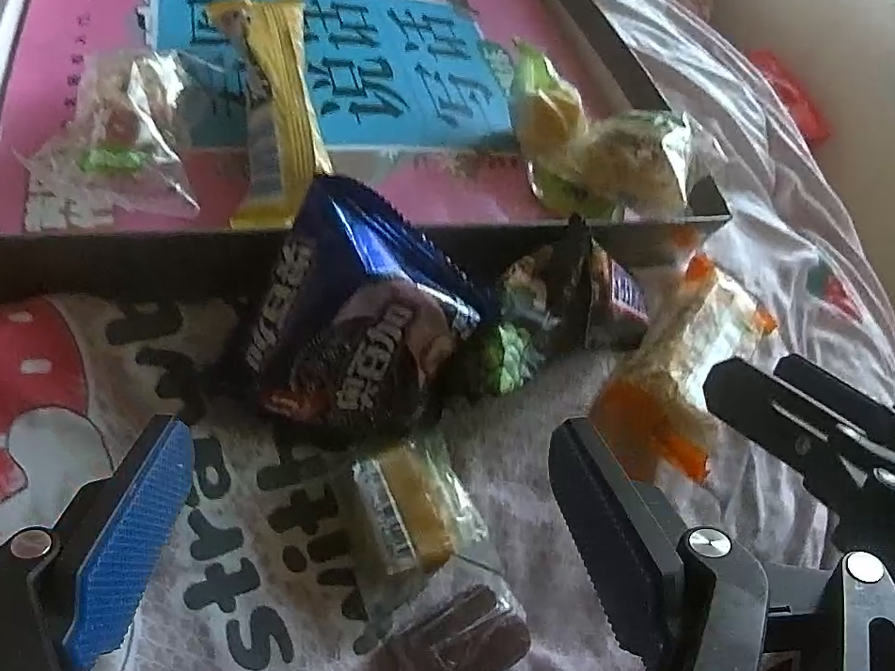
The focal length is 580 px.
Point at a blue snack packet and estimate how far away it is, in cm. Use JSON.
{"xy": [365, 309], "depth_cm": 13.9}
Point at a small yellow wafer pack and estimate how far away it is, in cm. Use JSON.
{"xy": [286, 152], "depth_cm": 17.1}
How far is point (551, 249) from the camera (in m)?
0.17
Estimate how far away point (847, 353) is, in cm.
27.1
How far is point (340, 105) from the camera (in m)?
0.23
